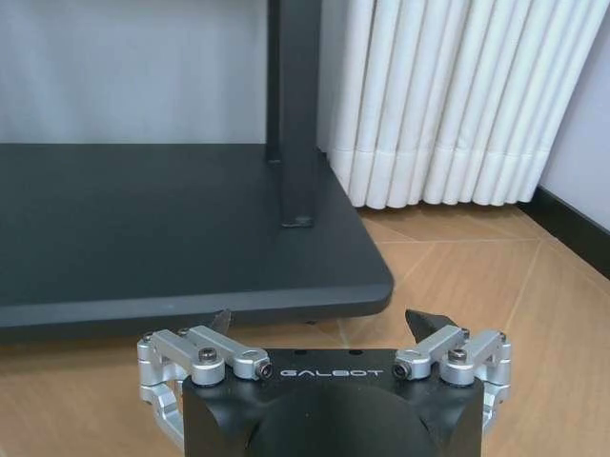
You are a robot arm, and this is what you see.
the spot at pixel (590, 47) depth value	562 mm.
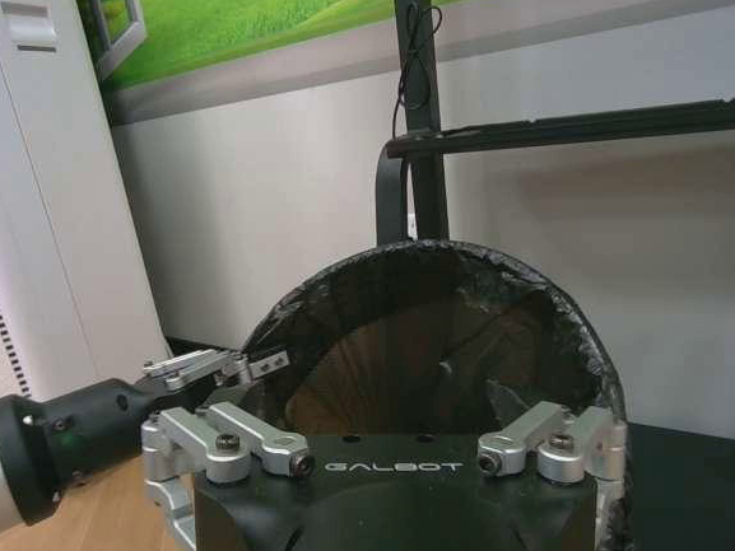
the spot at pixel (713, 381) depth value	785 mm.
